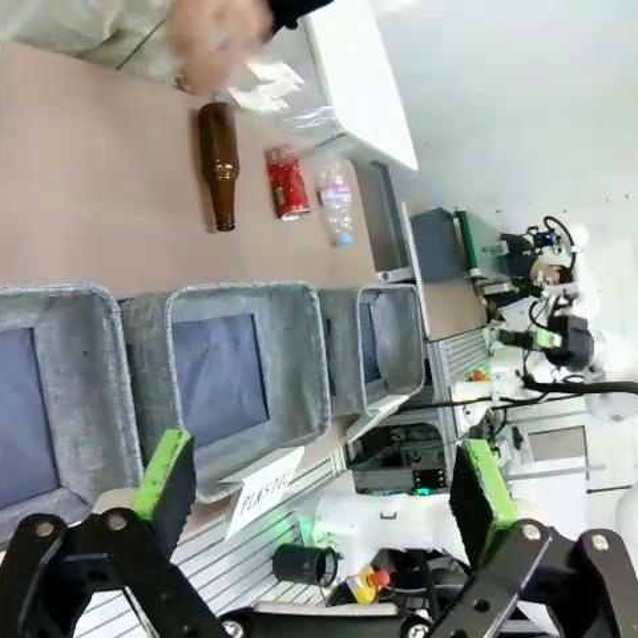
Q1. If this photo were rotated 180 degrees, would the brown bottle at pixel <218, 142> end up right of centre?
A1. yes

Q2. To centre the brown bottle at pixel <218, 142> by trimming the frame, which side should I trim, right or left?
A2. right

